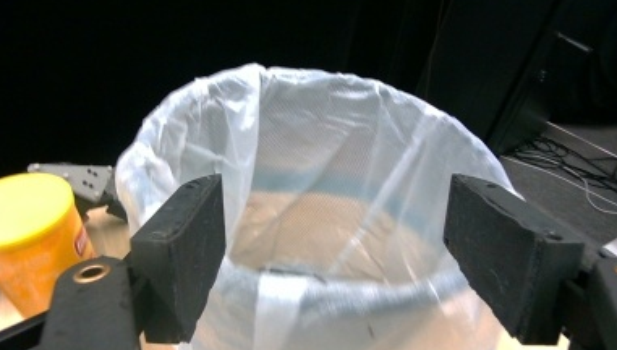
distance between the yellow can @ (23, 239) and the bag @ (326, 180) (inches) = 10.0
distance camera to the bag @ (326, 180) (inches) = 14.6
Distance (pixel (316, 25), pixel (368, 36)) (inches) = 14.0
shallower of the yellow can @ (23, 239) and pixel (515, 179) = yellow can @ (23, 239)
